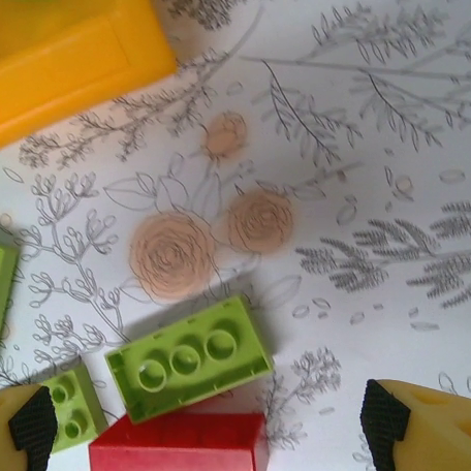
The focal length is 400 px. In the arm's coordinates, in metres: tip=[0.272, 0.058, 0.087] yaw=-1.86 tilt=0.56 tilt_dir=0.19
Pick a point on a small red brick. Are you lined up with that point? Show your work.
Small red brick: pixel (180, 454)
Spot straight below the gripper: (255, 347)
Error right in the image ~ -0.024 m
Error up in the image ~ -0.034 m
Image right, in the arm's axes = (cos(yaw), sin(yaw)) = (cos(-1.86), sin(-1.86)) = (-0.285, -0.958)
Image up, in the arm's axes = (-sin(yaw), cos(yaw)) = (0.958, -0.285)
Move = error right * image right + error up * image up = -0.024 * (-0.285, -0.958) + (-0.034) * (0.958, -0.285) = (-0.026, 0.033) m
Target = tip + move = (0.272, 0.058) + (-0.026, 0.033) = (0.246, 0.091) m
Length of the move = sqrt((-0.026)**2 + 0.033**2) = 0.042 m
Lined up (within 0.02 m)? 0.042 >= 0.02, so no
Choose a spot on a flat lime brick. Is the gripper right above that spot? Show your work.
Flat lime brick: pixel (188, 372)
Spot straight below the gripper: (255, 347)
Error right in the image ~ -0.027 m
Error up in the image ~ -0.011 m
Image right, in the arm's axes = (cos(yaw), sin(yaw)) = (cos(-1.86), sin(-1.86)) = (-0.285, -0.958)
Image up, in the arm's axes = (-sin(yaw), cos(yaw)) = (0.958, -0.285)
Move = error right * image right + error up * image up = -0.027 * (-0.285, -0.958) + (-0.011) * (0.958, -0.285) = (-0.003, 0.029) m
Target = tip + move = (0.272, 0.058) + (-0.003, 0.029) = (0.269, 0.087) m
Length of the move = sqrt((-0.003)**2 + 0.029**2) = 0.029 m
Lined up (within 0.02 m)? 0.029 >= 0.02, so no
